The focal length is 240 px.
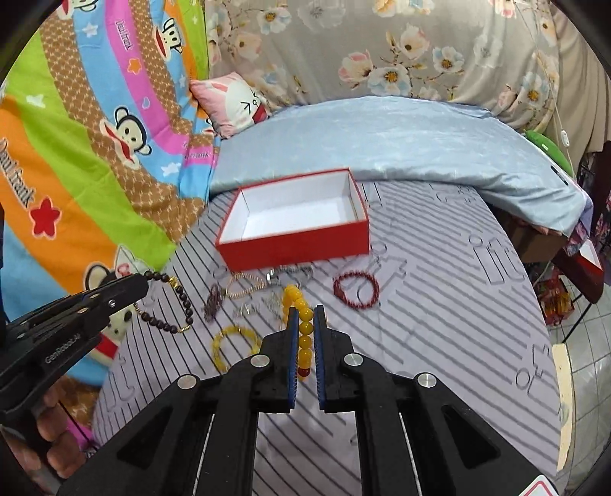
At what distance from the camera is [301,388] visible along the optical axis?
23.4cm

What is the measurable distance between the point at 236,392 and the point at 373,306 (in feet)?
0.85

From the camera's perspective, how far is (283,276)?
14.05 inches

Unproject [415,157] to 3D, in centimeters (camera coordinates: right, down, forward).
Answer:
(26.8, -24.4, 50.4)

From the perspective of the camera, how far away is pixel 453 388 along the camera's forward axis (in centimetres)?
19.1

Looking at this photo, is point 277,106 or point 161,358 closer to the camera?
point 161,358

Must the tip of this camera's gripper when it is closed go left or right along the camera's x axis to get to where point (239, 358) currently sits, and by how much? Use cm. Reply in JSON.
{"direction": "left", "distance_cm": 8.7}

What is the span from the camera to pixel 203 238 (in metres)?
0.47

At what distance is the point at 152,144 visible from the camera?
1.818 feet

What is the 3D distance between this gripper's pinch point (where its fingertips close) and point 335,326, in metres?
0.17

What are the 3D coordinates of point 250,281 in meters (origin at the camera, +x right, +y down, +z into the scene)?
(-0.088, 0.039, 0.362)

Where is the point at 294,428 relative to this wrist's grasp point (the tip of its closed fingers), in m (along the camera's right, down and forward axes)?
(-0.014, 0.143, 0.071)

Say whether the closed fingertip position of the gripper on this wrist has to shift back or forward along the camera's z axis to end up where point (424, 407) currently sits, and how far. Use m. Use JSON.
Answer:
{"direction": "back", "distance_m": 0.081}

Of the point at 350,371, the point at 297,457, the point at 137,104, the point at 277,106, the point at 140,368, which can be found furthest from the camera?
the point at 277,106

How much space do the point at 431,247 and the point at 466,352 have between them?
0.581 feet

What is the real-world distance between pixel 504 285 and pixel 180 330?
48.9cm

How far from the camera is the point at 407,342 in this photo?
0.25m

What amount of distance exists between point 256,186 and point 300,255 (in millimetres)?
205

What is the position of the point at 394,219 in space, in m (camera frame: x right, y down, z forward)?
(0.157, -0.066, 0.400)

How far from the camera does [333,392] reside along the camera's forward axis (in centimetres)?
6.1

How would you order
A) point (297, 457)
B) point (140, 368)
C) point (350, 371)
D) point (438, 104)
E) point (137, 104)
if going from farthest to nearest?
1. point (438, 104)
2. point (137, 104)
3. point (140, 368)
4. point (297, 457)
5. point (350, 371)

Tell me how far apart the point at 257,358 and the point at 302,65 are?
50.72 inches

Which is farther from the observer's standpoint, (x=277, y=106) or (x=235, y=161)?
(x=277, y=106)

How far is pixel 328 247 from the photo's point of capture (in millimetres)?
344

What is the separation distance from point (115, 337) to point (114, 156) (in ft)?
1.35

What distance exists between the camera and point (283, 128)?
856 millimetres

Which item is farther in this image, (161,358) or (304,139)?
(304,139)
